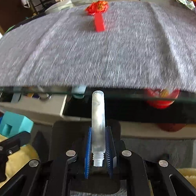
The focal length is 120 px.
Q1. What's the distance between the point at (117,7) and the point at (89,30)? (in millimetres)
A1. About 174 millimetres

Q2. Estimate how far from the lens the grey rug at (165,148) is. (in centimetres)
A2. About 42 centimetres

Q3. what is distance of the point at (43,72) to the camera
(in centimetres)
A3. About 21 centimetres

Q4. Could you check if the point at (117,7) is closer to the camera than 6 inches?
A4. No

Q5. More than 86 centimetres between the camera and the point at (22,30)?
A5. No

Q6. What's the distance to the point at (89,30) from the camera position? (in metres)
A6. About 0.25 metres

